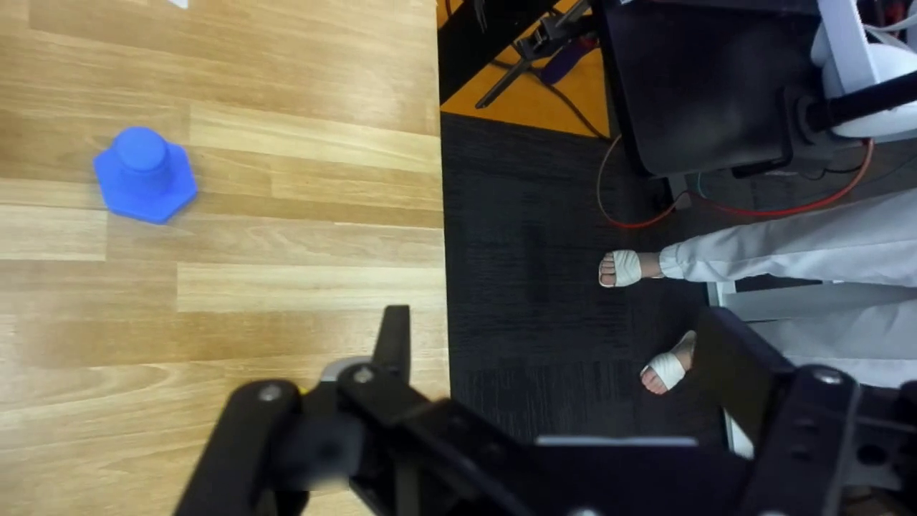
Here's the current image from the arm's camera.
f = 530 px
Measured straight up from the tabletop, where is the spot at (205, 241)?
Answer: Its height is 0 millimetres.
